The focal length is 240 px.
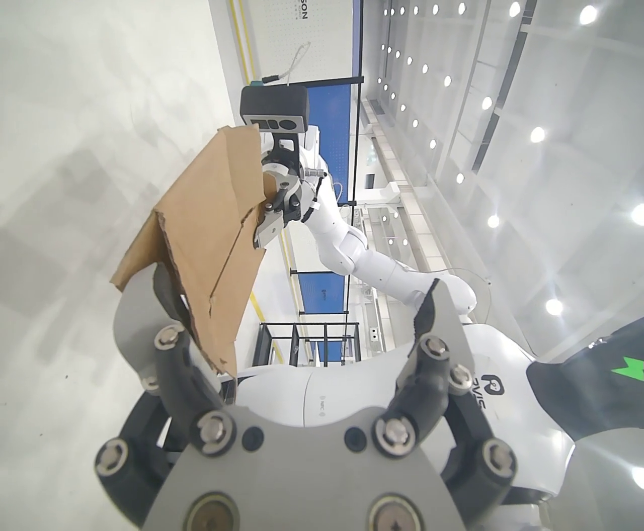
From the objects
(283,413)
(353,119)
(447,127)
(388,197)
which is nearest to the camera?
(283,413)

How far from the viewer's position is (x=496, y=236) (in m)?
4.180

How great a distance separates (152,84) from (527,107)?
507.9 cm

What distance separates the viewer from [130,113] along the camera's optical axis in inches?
9.83

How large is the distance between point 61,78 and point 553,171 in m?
4.810

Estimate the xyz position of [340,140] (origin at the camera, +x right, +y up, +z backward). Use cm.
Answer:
(39.8, 154.8, -283.7)

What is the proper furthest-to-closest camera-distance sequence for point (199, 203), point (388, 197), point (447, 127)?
point (388, 197), point (447, 127), point (199, 203)

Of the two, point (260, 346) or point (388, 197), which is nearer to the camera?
point (260, 346)

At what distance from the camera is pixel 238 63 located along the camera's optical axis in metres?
2.222

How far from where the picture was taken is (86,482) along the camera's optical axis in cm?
18.5

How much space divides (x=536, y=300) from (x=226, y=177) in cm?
501.8

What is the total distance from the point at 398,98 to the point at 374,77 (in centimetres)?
94.6

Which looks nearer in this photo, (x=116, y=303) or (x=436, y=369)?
(x=436, y=369)

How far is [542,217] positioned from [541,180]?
0.535 m

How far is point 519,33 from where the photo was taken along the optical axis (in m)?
3.097

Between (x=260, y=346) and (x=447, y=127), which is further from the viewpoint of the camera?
(x=447, y=127)

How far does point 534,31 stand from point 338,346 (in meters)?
5.423

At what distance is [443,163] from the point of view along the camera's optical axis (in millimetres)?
5203

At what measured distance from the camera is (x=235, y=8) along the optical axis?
196.1 centimetres

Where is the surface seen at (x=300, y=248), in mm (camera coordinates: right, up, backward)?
(-133, 397, -4330)

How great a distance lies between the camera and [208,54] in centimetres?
41.7

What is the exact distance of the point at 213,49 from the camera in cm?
43.5

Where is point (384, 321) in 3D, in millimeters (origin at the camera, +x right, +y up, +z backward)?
(1752, -1163, -5457)
